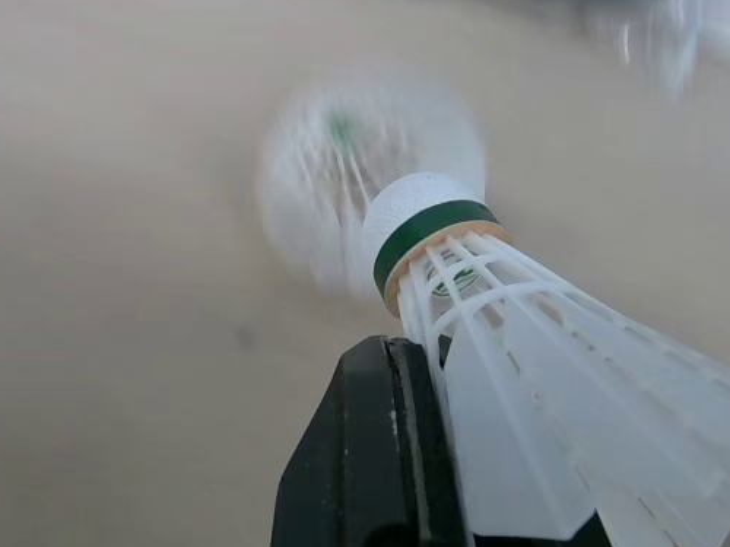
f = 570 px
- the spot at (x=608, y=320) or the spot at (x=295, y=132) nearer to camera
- The spot at (x=608, y=320).
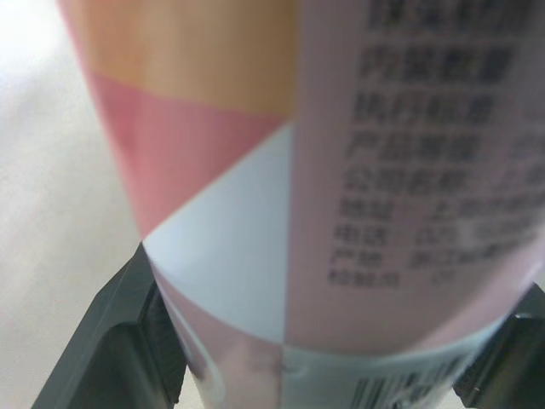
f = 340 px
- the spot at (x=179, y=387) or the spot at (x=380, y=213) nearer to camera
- The spot at (x=380, y=213).
